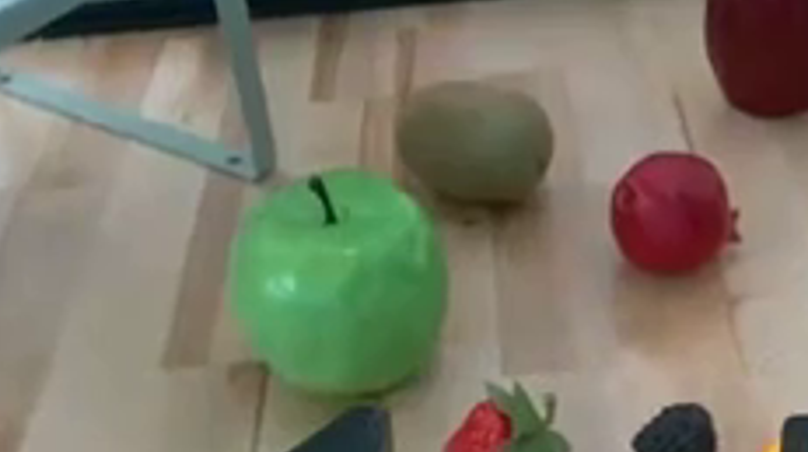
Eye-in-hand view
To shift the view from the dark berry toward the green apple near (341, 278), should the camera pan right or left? left
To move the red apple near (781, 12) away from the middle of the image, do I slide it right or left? right
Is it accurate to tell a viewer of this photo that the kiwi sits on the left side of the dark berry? yes
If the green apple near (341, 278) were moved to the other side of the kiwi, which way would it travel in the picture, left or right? right
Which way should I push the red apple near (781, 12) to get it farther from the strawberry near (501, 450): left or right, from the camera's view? right
